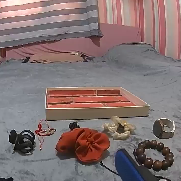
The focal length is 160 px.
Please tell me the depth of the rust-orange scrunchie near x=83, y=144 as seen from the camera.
Approximately 257 mm.

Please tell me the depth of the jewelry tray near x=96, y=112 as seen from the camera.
Approximately 444 mm.

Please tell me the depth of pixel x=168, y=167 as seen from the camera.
Approximately 265 mm.

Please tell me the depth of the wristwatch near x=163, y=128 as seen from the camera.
Approximately 372 mm.

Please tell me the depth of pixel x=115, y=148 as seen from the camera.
Approximately 318 mm.

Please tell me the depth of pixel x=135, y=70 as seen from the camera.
Approximately 1265 mm.

